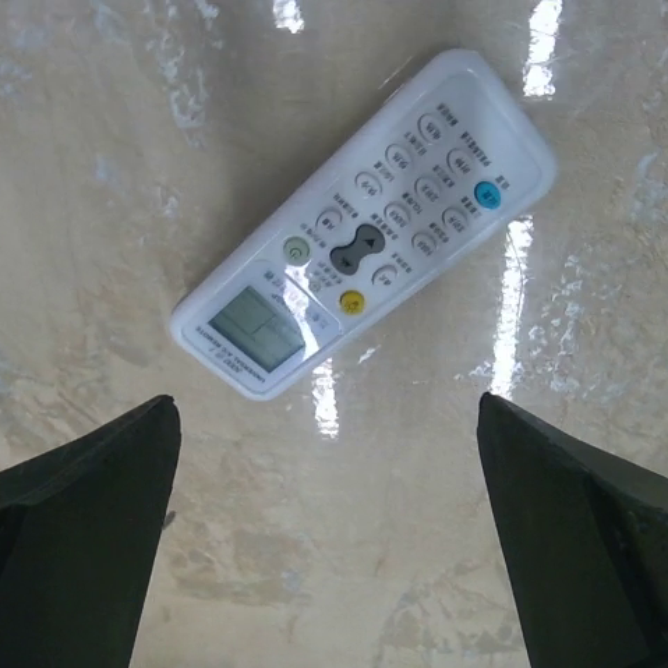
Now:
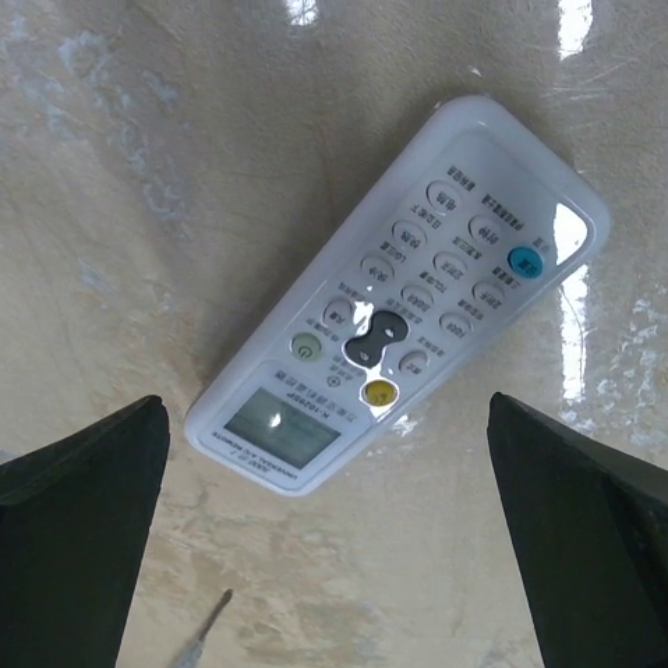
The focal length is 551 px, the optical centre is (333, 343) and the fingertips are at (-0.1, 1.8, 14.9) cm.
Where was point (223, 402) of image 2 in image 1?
[212, 297]
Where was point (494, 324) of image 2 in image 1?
[455, 248]
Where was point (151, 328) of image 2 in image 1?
[150, 230]
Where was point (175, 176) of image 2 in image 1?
[201, 87]
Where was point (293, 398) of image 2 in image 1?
[276, 299]
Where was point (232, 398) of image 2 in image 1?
[221, 294]
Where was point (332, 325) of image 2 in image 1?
[323, 231]
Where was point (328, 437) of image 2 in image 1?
[299, 342]
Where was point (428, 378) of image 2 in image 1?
[396, 292]
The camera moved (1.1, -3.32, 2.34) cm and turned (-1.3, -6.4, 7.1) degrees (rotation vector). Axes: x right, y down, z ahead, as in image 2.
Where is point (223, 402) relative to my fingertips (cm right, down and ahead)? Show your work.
In image 1: (212, 297)
Lens distortion: small
Without the rotation = (212, 297) rotated by (1.3, 6.4, -7.1) degrees = (270, 297)
Disparity in y = 297 - 402 = -105 px
Pixels from centre = 297 - 343 = -46 px
Depth = (focal length · move down - pixels from centre · move ahead) / disparity = (551 · (-3.32) - (-46) · 2.34) / (-105) = (-1829.32 - (-107.64)) / (-105) = -1721.68 / (-105) = 16.4 cm
Right of the camera = (x - centre x) · depth / focal length = (223 - 333) · 16.4 / 551 = -3.3 cm
Down from the camera = (y - centre y) · depth / focal length = (402 - 343) · 16.4 / 551 = 1.8 cm
Offset = (right, down, depth) - fingertips = (-3.3, 1.8, 16.4) - (-0.1, 1.8, 14.9) = (-3.2, 0.0, 1.5) cm
Between the fingers? maybe
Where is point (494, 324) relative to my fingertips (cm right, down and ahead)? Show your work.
In image 1: (455, 248)
Lens distortion: small
Without the rotation = (455, 248) rotated by (1.3, 6.4, -7.1) degrees = (508, 213)
Disparity in y = 213 - 324 = -111 px
Pixels from centre = 213 - 343 = -130 px
Depth = (focal length · move down - pixels from centre · move ahead) / disparity = (551 · (-3.32) - (-130) · 2.34) / (-111) = (-1829.32 - (-304.2)) / (-111) = -1525.12 / (-111) = 13.7 cm
Right of the camera = (x - centre x) · depth / focal length = (494 - 333) · 13.7 / 551 = 4.0 cm
Down from the camera = (y - centre y) · depth / focal length = (324 - 343) · 13.7 / 551 = -0.5 cm
Offset = (right, down, depth) - fingertips = (4.0, -0.5, 13.7) - (-0.1, 1.8, 14.9) = (4.1, -2.3, -1.2) cm
Between the fingers? no
